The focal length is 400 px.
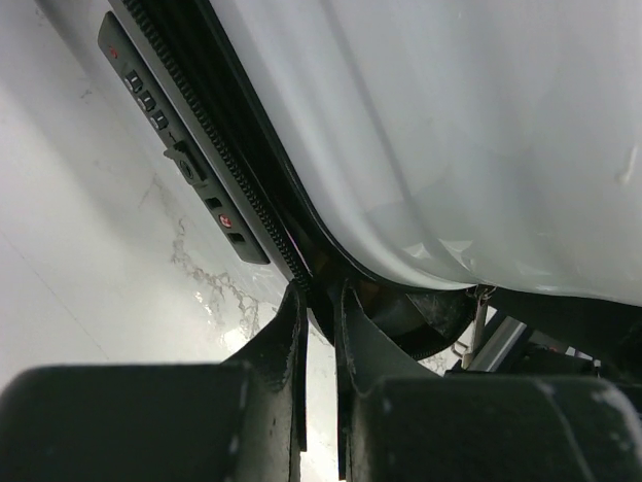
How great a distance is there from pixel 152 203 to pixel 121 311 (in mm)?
60

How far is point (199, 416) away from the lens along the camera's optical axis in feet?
0.117

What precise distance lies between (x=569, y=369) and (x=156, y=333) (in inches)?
14.39

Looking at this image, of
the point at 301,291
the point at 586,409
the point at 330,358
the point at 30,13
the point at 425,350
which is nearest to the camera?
the point at 586,409

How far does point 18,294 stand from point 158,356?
0.241ft

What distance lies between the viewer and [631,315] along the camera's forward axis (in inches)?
7.25

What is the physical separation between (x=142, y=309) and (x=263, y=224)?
12.6 centimetres

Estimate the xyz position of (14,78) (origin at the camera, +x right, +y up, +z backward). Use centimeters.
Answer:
(-14.0, 7.4, -18.6)

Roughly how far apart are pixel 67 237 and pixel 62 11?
10.6cm

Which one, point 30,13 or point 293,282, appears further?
point 30,13

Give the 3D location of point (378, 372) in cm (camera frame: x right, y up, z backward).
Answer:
(1.0, -2.4, -7.3)

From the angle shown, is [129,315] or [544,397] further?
[129,315]

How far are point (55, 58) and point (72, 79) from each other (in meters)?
0.011

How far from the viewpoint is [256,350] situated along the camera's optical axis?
87 mm

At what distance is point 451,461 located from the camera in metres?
0.029

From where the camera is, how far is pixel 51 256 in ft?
0.639

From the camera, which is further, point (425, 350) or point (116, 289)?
point (116, 289)

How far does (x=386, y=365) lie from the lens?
0.077 meters

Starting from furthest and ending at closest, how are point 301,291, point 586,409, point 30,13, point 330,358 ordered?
point 330,358 → point 30,13 → point 301,291 → point 586,409

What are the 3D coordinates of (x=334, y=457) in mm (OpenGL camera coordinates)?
(10, -159, -292)

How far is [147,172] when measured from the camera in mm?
220

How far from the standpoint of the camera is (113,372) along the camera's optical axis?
35mm

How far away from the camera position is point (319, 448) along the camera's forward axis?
0.933ft
